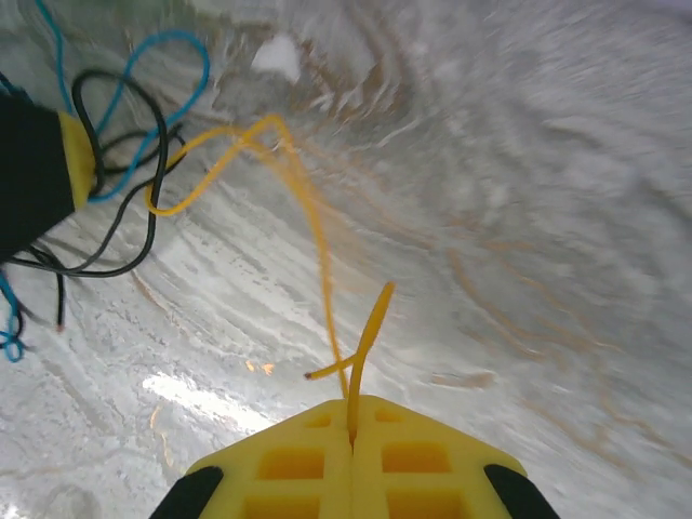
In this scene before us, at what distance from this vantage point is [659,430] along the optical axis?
0.495 feet

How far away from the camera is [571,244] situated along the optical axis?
0.156 metres

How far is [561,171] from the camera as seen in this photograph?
0.157 meters

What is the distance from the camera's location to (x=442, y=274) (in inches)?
6.40

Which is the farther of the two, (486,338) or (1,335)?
(1,335)

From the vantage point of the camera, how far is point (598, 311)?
15.4 centimetres

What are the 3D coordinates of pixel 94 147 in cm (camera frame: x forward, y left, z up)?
(18.3, 11.0, 4.9)

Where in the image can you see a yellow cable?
[319,240]

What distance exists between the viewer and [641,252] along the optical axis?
152mm

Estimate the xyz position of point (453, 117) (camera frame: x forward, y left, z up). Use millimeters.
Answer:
(163, -41, 55)

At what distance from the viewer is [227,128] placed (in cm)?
17.6

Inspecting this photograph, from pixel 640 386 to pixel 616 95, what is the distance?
10.7cm

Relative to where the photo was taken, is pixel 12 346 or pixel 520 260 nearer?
pixel 520 260

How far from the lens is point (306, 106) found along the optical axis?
17.1 centimetres

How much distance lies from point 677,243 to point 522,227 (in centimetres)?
5.4

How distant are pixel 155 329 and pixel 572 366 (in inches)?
6.59

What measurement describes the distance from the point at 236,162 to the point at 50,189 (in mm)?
66
